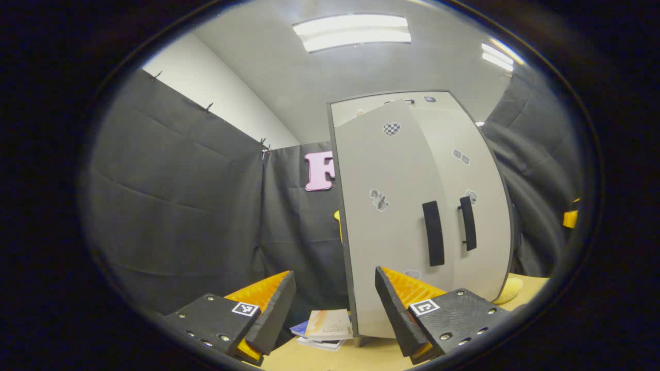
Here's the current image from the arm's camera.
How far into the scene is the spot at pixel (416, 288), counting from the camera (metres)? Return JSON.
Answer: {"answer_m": 0.088}
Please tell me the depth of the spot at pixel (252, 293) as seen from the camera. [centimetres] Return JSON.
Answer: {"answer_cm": 8.5}
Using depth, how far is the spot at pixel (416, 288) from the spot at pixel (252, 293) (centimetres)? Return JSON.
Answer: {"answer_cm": 12.0}
